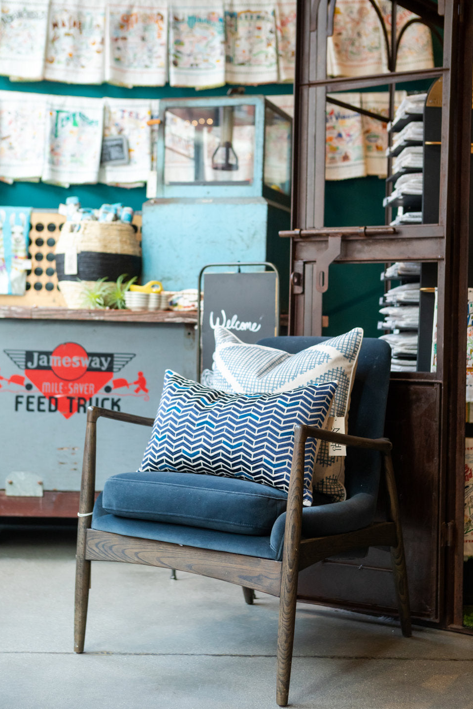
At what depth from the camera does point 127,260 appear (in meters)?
3.81

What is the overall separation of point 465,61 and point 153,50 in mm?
2605

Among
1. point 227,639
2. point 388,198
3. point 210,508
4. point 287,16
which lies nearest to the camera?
point 210,508

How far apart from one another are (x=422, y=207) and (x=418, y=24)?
213 centimetres

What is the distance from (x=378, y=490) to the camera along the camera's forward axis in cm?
220

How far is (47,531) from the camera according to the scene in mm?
3706

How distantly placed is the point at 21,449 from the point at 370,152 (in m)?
2.65

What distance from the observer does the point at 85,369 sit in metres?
3.21

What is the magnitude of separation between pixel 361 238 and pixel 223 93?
246 centimetres

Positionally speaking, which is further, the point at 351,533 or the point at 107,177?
the point at 107,177

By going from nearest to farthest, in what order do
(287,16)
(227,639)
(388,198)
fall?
(227,639) < (388,198) < (287,16)

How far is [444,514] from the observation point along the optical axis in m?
2.40

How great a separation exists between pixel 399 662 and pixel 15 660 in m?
1.07

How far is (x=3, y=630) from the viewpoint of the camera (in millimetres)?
2240

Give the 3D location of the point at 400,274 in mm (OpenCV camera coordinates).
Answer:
(672, -328, 3013)

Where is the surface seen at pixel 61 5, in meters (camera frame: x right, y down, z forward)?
(-1.07, -2.13, 4.49)

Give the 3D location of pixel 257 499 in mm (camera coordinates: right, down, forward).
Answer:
(52, 356, 1804)

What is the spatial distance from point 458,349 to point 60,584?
1.69 meters

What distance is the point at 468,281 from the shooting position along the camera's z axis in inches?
102

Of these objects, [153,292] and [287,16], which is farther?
[287,16]

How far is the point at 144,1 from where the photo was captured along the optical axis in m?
4.49

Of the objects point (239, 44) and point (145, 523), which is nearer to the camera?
point (145, 523)

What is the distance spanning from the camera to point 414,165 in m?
2.80
